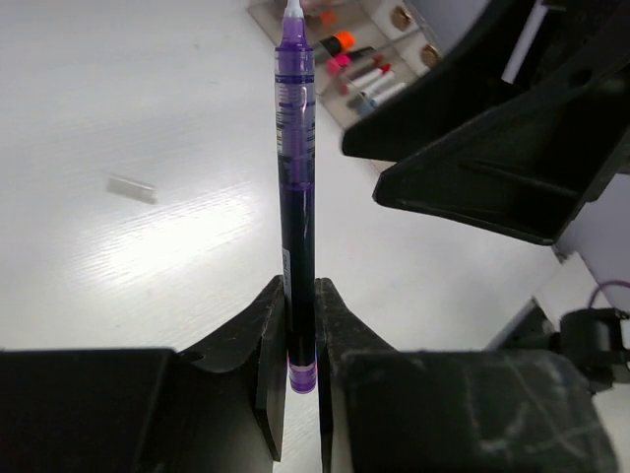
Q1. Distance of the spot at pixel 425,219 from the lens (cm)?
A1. 54.3

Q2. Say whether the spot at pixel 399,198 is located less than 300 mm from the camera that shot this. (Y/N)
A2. Y

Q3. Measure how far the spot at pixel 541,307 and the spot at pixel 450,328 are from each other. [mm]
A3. 209

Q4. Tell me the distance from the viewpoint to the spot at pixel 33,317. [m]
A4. 0.292

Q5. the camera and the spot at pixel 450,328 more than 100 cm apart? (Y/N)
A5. N

